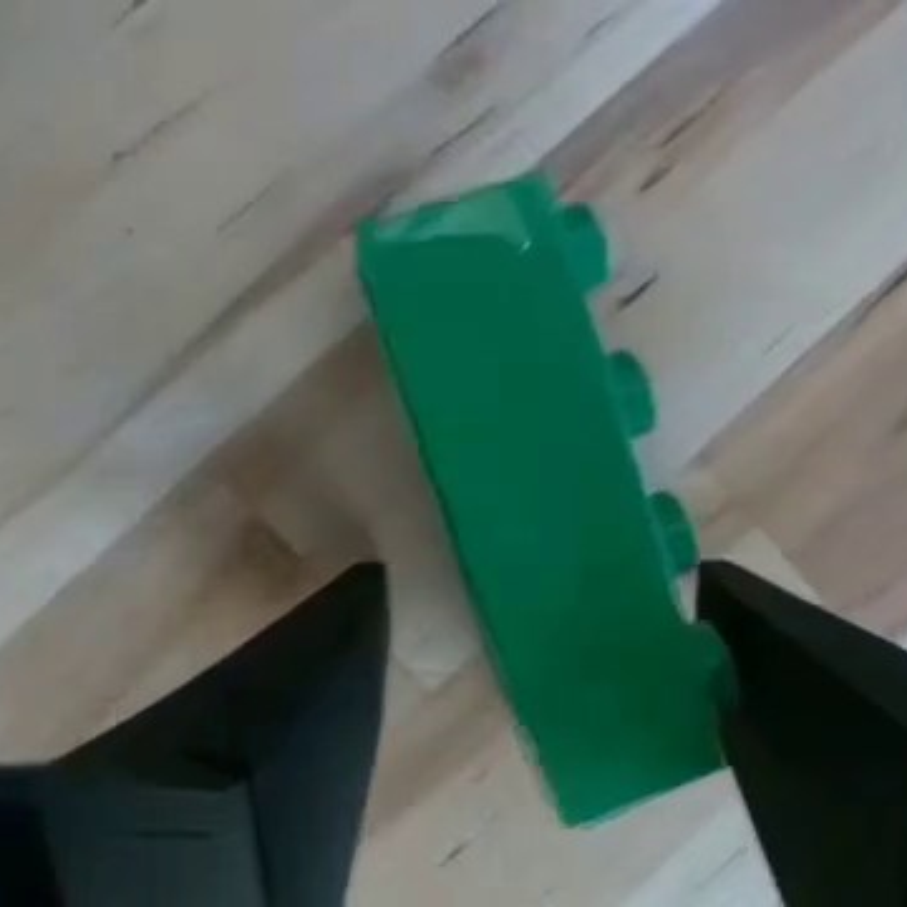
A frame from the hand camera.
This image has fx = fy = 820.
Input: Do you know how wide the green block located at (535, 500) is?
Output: That'd be about 2.0 cm.
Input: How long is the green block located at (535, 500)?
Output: Around 6.6 cm, longest side.
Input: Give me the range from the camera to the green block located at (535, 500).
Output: I'd say 8.4 cm.
